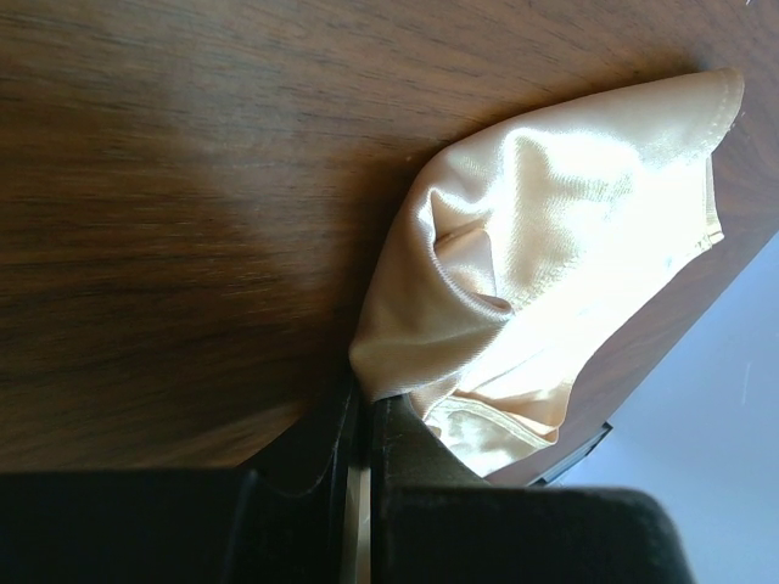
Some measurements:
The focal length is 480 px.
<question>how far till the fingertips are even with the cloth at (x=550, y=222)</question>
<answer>0.029 m</answer>
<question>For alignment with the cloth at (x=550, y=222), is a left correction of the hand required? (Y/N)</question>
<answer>N</answer>
